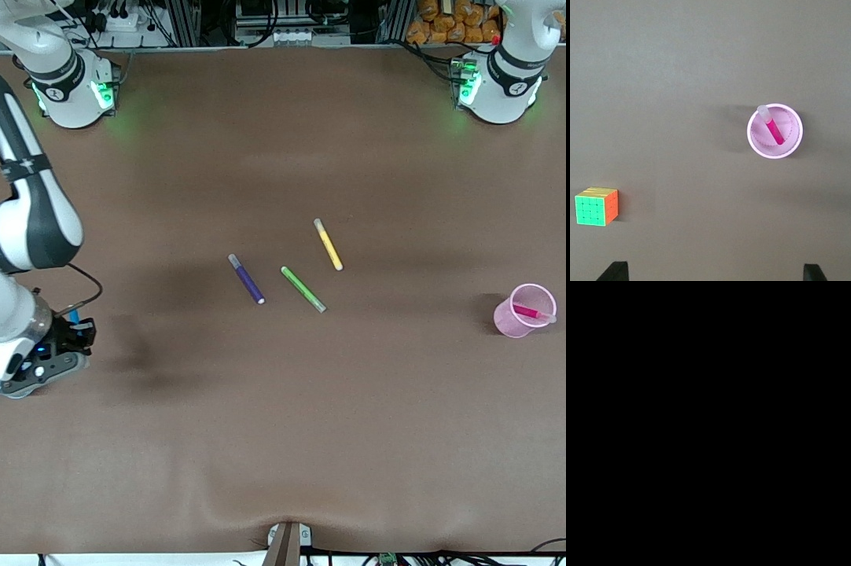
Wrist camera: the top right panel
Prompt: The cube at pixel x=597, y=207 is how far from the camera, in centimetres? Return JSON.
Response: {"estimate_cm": 57.0}

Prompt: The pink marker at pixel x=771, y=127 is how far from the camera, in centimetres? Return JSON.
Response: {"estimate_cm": 50.2}

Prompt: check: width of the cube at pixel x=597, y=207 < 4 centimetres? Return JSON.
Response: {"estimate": false}

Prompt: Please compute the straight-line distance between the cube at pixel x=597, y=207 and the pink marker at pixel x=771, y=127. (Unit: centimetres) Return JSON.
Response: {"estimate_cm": 36.3}

